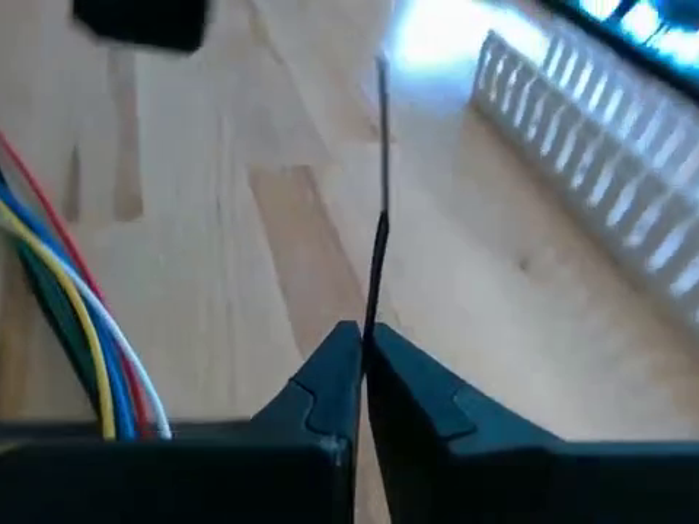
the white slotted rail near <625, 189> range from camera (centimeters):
22
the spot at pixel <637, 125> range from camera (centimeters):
26
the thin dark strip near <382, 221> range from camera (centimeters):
20
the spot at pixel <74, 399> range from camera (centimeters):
12
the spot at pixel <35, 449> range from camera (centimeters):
3
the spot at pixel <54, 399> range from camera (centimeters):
12
